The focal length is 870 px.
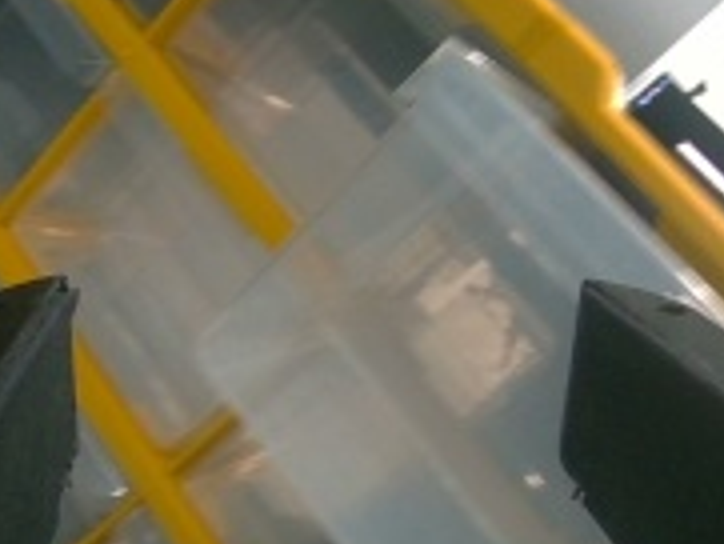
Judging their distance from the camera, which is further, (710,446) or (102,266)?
(102,266)

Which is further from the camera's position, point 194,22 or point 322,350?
point 194,22

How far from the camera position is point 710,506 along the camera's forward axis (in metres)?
0.083

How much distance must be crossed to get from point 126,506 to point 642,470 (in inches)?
9.66

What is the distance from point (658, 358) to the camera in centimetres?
8.9

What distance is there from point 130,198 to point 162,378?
66mm

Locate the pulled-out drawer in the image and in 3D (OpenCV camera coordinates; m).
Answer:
(458, 422), at (0.016, 0.027, 0.158)

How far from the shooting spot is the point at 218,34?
0.983 ft

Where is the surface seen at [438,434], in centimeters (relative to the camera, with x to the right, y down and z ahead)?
(1.3, 2.9, 16.0)

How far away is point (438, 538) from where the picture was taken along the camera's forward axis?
0.162 meters

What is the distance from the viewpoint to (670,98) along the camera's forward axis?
169.2cm

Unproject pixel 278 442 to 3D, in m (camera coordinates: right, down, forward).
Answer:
(-0.017, 0.034, 0.175)

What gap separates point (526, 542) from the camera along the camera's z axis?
0.155m

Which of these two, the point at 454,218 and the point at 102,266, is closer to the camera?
the point at 454,218

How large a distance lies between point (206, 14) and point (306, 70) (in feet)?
0.143

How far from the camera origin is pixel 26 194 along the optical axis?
321 mm

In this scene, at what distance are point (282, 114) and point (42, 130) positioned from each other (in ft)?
0.327

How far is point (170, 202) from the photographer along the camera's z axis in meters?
0.303
